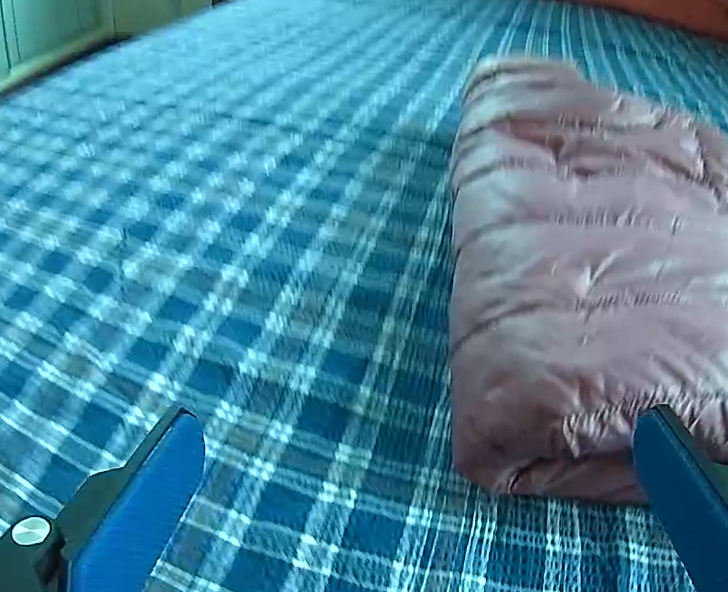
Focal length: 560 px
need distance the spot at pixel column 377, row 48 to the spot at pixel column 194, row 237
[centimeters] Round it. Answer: Roughly 47 centimeters in a straight line.
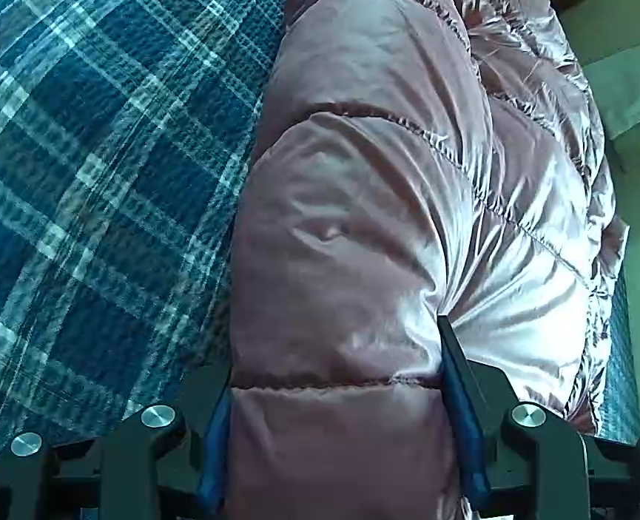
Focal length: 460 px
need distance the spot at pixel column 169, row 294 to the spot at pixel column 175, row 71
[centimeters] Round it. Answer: Roughly 7 centimeters in a straight line.
